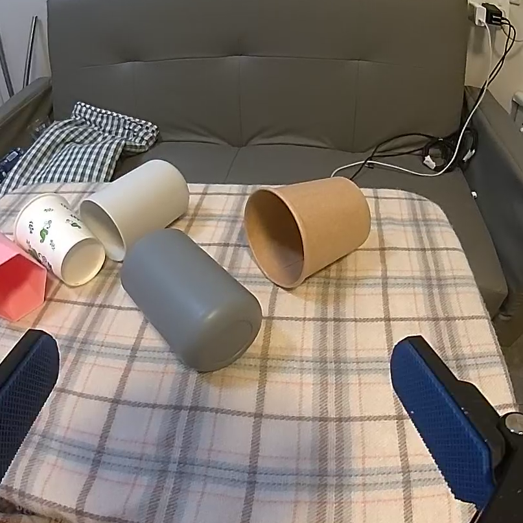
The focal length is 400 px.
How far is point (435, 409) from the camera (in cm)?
7.6
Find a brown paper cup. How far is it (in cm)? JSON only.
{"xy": [308, 228], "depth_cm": 30.5}
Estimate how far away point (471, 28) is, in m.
0.84
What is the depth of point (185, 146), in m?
1.02
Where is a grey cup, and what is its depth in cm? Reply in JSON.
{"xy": [192, 297], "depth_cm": 26.7}
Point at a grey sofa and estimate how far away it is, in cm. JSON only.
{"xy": [260, 76], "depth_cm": 94.3}
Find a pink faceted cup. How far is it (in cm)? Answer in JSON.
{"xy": [4, 274], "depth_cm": 31.0}
